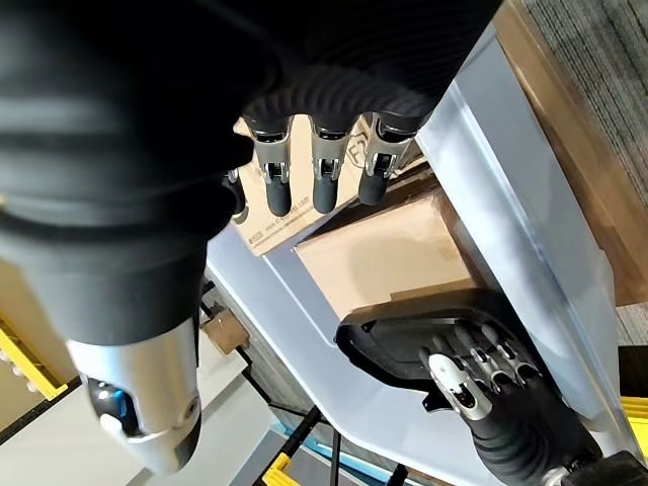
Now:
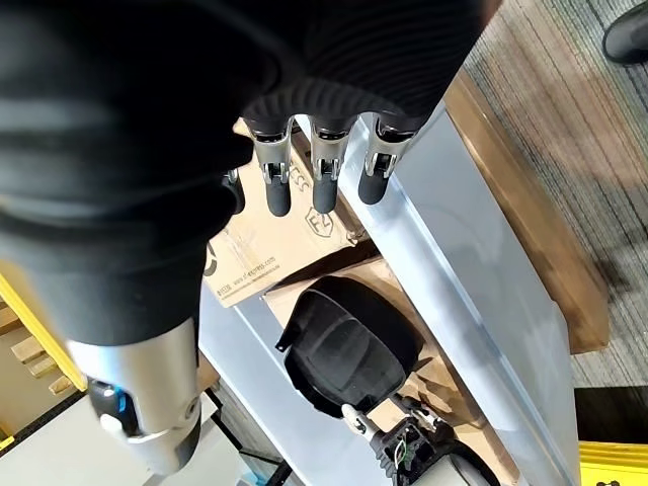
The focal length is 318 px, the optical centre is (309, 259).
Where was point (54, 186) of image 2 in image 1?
on the gripper
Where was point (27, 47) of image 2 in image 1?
on the gripper
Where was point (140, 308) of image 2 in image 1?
on the gripper
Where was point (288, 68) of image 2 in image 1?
on the gripper
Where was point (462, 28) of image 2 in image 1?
on the gripper
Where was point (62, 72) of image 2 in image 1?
on the gripper
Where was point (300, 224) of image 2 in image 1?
hidden
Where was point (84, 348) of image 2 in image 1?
on the gripper
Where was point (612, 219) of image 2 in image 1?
out of view
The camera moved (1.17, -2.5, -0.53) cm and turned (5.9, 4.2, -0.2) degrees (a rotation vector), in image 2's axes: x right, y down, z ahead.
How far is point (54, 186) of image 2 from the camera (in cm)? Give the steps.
Same point in image 1: it moves with the camera, so can't triangulate
Depth by eye ~ 4.5 cm
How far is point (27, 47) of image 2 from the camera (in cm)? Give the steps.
Same point in image 1: it moves with the camera, so can't triangulate
Depth by eye ~ 3.7 cm
